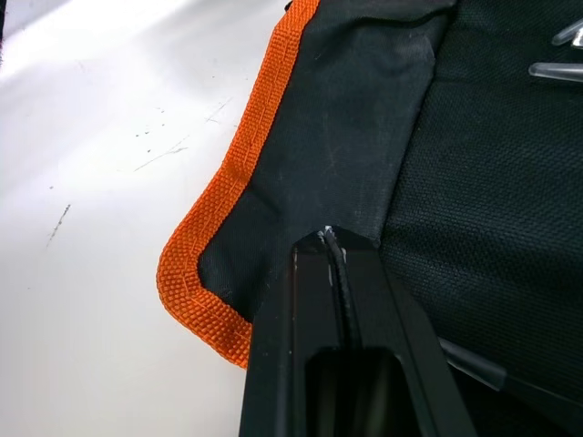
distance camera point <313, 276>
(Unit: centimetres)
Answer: 7.0 centimetres
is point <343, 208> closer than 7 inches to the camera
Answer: Yes
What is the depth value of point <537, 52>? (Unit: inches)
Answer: 4.0 inches
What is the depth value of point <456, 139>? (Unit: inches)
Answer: 3.8 inches
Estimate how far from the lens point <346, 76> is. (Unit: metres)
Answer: 0.119 metres
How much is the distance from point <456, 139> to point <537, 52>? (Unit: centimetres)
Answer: 3.6 centimetres
